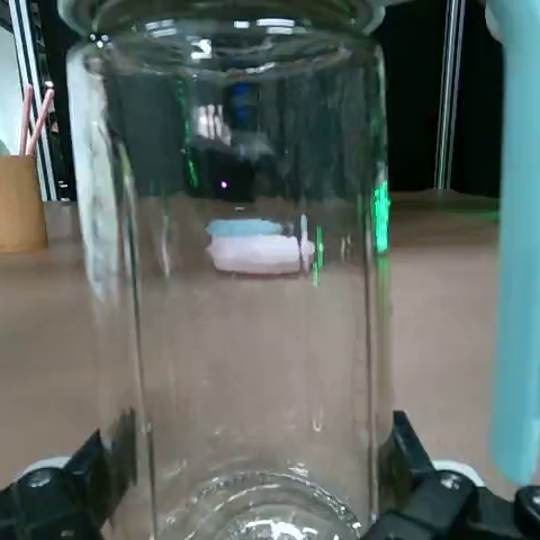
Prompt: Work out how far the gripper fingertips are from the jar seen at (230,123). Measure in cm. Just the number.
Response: 10.5

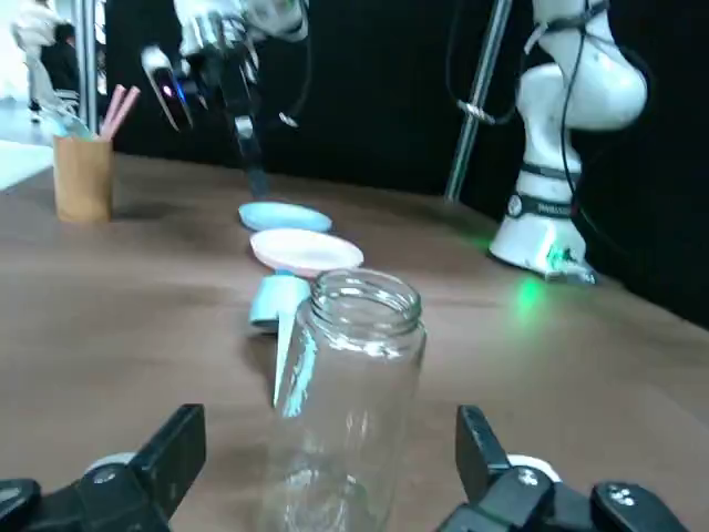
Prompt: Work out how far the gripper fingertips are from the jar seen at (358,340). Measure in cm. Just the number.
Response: 5.2

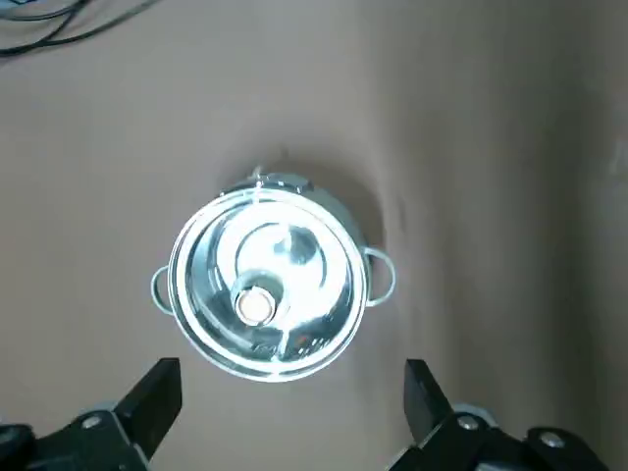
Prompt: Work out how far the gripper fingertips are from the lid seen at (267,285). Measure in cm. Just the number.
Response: 26.8

